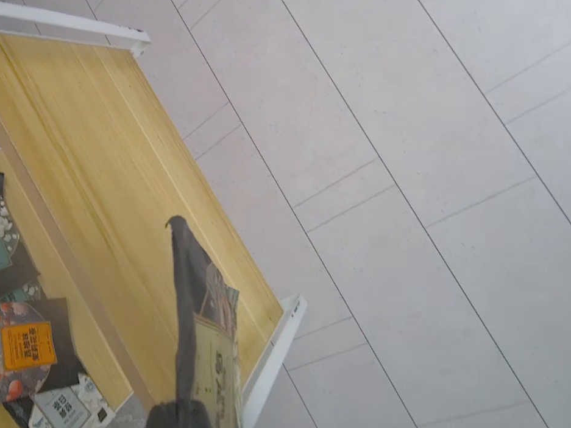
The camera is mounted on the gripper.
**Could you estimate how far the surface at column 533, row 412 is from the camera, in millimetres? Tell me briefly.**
I'd estimate 580 mm.

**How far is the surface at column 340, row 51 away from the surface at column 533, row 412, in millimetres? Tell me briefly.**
My estimate is 456 mm.

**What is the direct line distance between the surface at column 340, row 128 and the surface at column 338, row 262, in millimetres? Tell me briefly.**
Roughly 170 mm.

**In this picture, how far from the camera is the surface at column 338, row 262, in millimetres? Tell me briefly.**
Looks like 604 mm.

